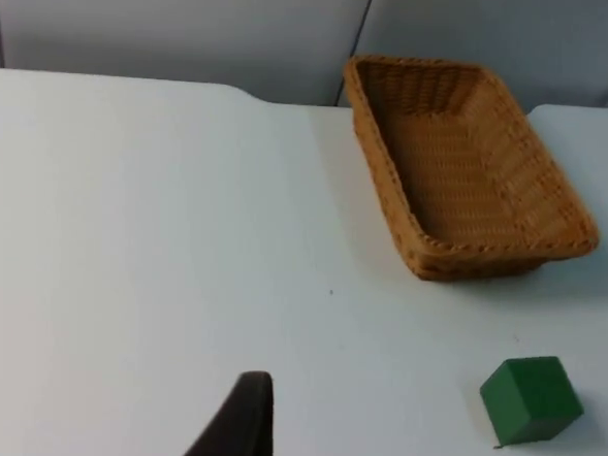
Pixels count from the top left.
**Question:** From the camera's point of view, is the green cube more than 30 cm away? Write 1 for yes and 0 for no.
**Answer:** 1

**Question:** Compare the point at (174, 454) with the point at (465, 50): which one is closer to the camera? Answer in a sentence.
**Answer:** The point at (174, 454) is closer to the camera.

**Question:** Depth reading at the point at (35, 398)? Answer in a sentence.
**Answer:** I'd estimate 45.0 cm.

